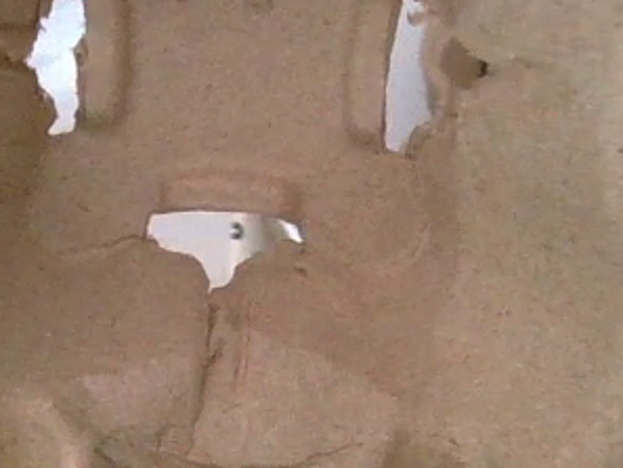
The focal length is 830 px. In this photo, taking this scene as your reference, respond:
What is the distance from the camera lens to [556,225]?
0.09 meters

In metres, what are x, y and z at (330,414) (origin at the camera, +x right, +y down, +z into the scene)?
(0.002, 0.021, 0.097)

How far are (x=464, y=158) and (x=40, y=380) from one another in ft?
0.19

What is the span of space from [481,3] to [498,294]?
3.5cm

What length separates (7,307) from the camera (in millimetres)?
99

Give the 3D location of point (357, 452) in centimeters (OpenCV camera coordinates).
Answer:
(0.5, 2.5, 9.5)

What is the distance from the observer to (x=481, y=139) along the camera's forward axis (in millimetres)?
101

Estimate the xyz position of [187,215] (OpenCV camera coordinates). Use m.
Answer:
(-0.018, -0.003, 0.117)

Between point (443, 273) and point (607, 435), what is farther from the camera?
point (443, 273)

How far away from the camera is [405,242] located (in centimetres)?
11.5

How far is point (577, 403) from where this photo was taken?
0.294 ft

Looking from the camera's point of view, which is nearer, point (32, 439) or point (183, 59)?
point (32, 439)

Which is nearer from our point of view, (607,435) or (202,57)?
(607,435)

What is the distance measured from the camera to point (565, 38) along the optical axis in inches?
3.55

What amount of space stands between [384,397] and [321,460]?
0.01m

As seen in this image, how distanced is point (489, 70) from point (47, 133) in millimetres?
57

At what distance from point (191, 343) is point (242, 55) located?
42 mm

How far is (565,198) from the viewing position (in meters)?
0.09

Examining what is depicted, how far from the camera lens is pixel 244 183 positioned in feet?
0.38

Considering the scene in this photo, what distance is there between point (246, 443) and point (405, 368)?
0.02 meters

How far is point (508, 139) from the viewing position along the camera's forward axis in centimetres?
9.7
